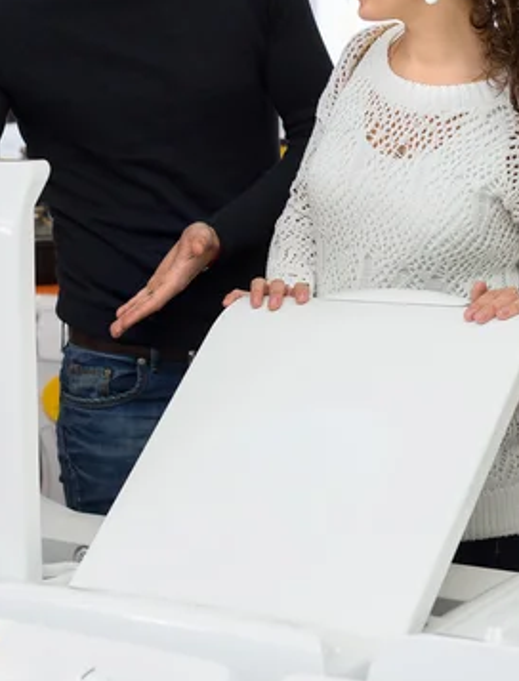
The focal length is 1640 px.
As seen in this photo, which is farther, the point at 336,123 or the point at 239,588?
the point at 336,123

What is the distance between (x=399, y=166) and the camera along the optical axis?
1.90 metres

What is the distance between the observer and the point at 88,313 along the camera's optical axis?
2.35m

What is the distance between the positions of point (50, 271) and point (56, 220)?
1.48 metres

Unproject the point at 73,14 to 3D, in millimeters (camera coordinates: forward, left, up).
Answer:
(2248, 257, 452)

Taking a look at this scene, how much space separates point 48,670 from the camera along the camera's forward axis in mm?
1410

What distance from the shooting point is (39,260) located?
3788 mm

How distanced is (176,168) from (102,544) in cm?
72

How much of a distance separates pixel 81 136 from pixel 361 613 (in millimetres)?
981

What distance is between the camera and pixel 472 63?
6.30 feet

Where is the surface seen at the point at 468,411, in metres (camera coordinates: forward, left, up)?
(1.61, -0.20, -0.07)

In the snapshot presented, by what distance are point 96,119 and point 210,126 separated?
0.16 metres

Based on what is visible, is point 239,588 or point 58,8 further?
point 58,8

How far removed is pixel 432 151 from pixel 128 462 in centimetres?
69

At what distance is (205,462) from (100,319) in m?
0.66

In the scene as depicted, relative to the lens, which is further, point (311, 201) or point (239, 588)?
point (311, 201)

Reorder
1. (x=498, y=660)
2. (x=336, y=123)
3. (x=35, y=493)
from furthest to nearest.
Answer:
(x=336, y=123) → (x=35, y=493) → (x=498, y=660)

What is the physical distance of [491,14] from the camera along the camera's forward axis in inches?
74.9

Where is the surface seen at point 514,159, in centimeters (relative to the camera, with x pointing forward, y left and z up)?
(185, -29, 20)

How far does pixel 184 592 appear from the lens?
63.3 inches

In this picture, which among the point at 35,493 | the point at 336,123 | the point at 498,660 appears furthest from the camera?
the point at 336,123

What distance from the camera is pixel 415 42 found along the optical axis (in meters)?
1.95

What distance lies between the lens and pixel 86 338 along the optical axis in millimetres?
2365
